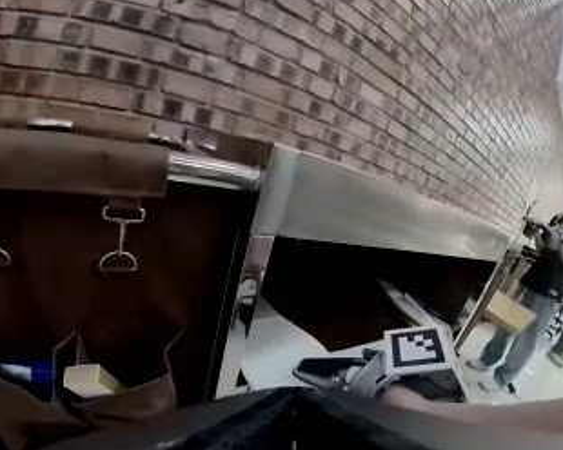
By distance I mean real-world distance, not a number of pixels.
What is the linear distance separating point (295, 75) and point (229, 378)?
0.727 meters

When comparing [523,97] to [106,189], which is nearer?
[106,189]

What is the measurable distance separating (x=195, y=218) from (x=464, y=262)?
0.771m

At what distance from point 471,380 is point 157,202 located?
243.1cm

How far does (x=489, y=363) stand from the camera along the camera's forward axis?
178.6 cm

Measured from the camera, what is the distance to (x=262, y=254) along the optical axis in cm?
24.0

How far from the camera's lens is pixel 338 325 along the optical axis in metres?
0.537

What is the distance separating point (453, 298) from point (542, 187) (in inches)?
113.78

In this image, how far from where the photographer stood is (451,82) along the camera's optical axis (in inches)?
40.03

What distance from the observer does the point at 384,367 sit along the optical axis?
0.826ft

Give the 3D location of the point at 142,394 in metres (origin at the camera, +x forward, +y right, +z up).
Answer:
(0.199, -0.124, -0.146)

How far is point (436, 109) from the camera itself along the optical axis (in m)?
1.030

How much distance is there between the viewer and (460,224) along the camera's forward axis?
1.303 feet

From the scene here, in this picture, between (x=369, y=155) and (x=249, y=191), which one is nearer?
(x=249, y=191)

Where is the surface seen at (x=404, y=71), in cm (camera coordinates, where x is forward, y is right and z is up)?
(87.8, 42.6, 55.5)

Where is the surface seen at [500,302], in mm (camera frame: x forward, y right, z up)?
(1227, 1213, -398)

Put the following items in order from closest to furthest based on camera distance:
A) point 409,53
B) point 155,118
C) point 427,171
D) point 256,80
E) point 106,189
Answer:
point 106,189 < point 155,118 < point 256,80 < point 409,53 < point 427,171

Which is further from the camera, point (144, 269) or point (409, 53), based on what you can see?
point (409, 53)

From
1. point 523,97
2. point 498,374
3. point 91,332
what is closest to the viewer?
point 91,332

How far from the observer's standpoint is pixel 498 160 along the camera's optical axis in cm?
149.4

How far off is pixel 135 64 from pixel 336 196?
1.850 ft

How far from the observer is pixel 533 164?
6.244ft

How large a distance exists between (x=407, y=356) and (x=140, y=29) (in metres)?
0.754
